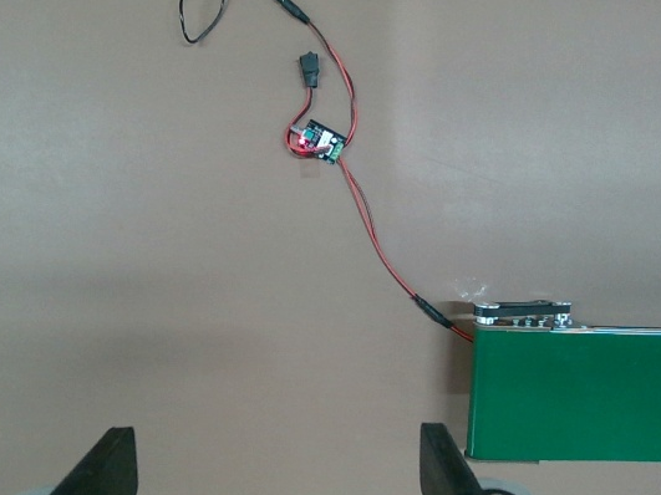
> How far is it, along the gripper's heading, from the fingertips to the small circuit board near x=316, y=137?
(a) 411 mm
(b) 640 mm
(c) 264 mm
a
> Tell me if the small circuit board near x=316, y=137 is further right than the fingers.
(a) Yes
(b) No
a
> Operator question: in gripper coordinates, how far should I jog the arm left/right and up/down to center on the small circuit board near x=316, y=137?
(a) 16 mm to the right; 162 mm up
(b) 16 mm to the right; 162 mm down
a
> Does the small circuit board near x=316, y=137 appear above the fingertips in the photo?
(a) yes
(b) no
a
